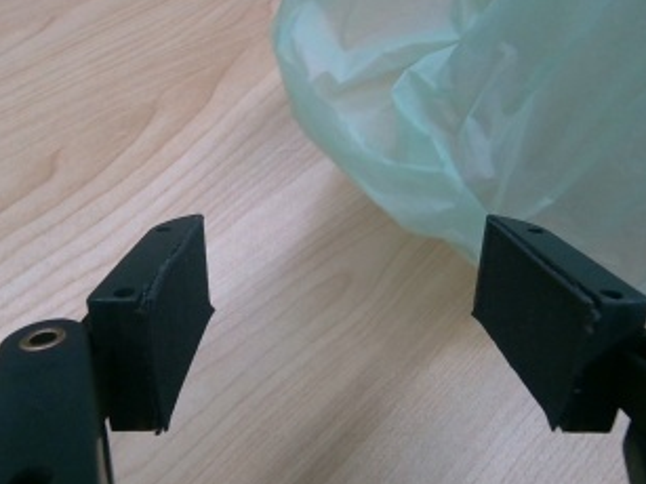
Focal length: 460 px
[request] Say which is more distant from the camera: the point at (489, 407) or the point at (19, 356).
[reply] the point at (489, 407)
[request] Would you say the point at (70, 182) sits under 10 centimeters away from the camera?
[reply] no
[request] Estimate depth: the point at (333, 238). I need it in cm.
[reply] 18.2 centimeters
